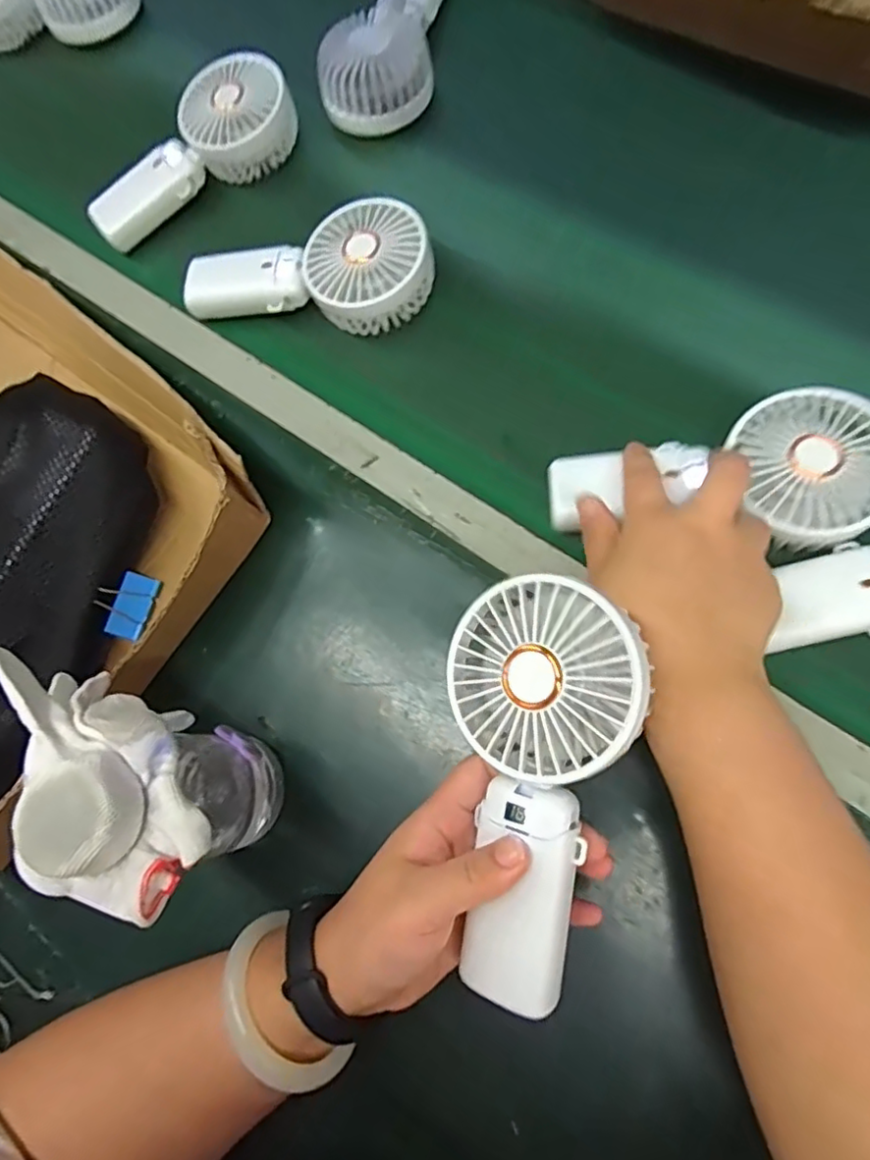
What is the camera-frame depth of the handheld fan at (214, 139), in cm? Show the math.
Opposite edges: (87, 213), (290, 91)
Actual span across the view ≈ 19.2 cm
Span in the image = √((290 − 87)² + (213 − 91)²) = 237 px
Focal length ≈ 620 px
Distance = focal length × actual span / span in the image = 620 × 19.2 / 237 = 50.2 cm
